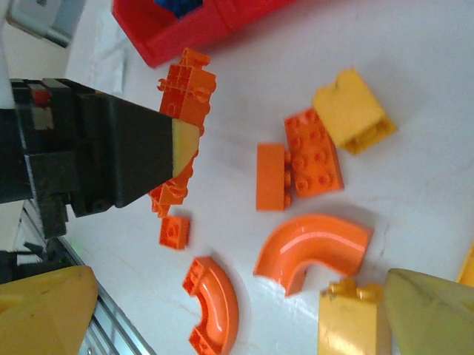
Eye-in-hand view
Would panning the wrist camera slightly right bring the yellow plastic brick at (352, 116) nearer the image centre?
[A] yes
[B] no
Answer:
[A]
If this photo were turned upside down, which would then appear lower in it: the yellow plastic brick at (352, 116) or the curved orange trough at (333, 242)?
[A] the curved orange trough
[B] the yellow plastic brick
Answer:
[B]
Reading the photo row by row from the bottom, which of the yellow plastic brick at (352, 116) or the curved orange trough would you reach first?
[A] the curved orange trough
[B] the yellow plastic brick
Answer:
[A]
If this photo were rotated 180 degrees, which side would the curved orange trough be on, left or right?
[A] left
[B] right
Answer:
[A]
